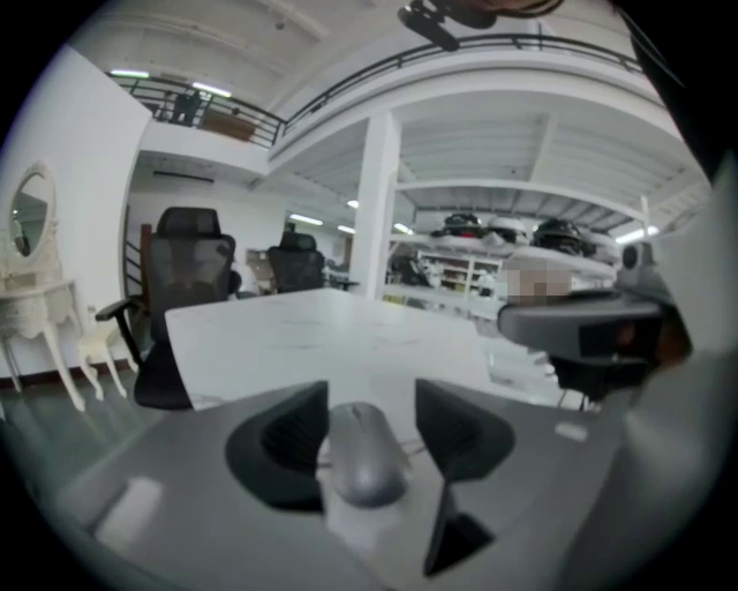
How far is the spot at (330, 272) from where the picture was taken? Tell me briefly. I'd say 19.4 ft.
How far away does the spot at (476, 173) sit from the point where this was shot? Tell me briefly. Roughly 7.0 ft from the viewpoint.
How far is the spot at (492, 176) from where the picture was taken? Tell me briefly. Roughly 6.7 ft from the viewpoint.
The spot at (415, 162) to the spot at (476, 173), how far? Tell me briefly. Approximately 3.2 ft.
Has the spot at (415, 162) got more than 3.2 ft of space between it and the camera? Yep
